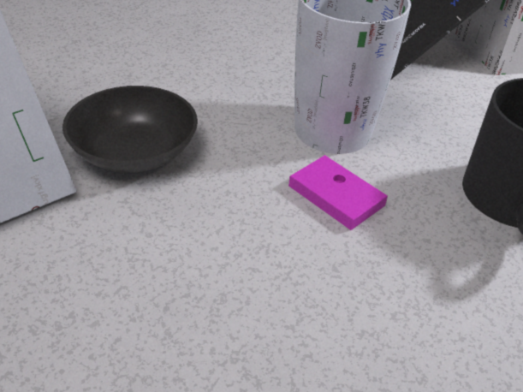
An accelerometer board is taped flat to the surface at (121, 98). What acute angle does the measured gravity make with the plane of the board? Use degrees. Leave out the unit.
29
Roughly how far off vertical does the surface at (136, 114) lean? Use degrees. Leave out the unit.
47
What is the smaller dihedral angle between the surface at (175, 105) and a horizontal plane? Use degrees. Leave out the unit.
63
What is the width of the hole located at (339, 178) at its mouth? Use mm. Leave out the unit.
10
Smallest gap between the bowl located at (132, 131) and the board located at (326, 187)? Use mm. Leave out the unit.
81
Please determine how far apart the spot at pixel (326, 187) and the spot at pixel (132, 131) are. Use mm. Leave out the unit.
173
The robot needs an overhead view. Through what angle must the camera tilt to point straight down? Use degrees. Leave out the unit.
48
